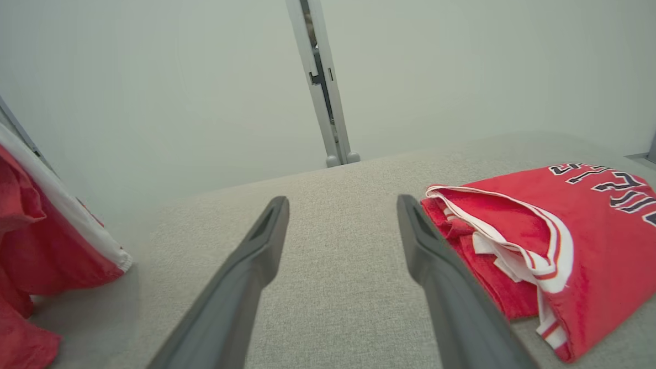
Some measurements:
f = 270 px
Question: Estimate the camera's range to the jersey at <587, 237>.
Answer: about 0.216 m

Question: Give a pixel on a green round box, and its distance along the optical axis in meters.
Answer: no green round box in this image

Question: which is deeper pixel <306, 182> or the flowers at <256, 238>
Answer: not visible

